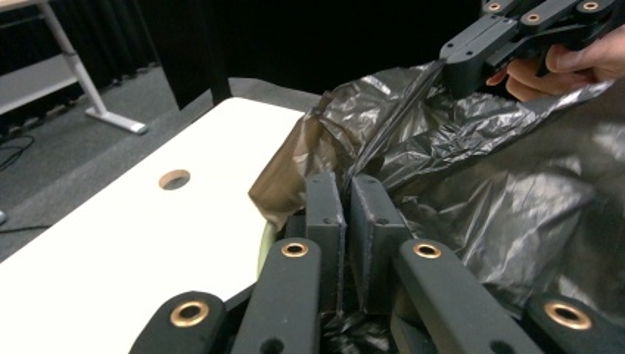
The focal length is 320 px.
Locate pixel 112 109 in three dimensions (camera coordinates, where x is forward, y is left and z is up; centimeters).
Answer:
(198.2, 124.6, 42.1)

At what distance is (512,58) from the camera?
150mm

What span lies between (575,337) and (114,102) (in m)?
2.456

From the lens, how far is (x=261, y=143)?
55.0cm

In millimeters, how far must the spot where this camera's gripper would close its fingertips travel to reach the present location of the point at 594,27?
145

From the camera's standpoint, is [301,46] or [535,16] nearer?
[535,16]

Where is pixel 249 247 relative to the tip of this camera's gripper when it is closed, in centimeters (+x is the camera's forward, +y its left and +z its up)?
(28.1, 8.7, -7.8)

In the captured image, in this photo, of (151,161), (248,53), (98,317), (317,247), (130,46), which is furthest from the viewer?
(130,46)

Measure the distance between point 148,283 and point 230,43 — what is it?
1.436 meters

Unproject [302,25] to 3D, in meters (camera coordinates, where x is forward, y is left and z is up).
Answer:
(1.330, 0.040, 0.631)

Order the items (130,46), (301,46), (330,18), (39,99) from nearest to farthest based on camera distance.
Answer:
(330,18), (301,46), (39,99), (130,46)

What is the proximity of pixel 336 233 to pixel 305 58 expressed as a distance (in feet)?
4.734

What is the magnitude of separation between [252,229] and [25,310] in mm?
257

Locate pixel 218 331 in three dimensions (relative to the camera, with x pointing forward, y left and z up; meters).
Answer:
(0.052, 0.015, -0.025)

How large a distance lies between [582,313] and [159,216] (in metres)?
0.464

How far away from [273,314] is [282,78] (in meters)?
1.588

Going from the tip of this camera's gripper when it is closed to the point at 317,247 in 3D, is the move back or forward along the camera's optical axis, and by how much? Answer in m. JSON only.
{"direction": "back", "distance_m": 0.043}

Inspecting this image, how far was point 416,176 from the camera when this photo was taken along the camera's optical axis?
0.134 m

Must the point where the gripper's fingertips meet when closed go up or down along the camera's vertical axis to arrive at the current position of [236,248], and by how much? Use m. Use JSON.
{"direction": "down", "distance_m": 0.080}

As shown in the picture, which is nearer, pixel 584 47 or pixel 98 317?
pixel 584 47

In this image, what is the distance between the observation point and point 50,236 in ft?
1.383

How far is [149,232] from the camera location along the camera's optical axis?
0.419m

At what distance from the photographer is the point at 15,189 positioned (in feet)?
4.912

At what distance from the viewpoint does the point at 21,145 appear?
175.6 cm

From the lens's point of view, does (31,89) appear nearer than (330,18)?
No

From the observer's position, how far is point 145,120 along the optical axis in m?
1.875

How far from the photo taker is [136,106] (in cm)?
199.8
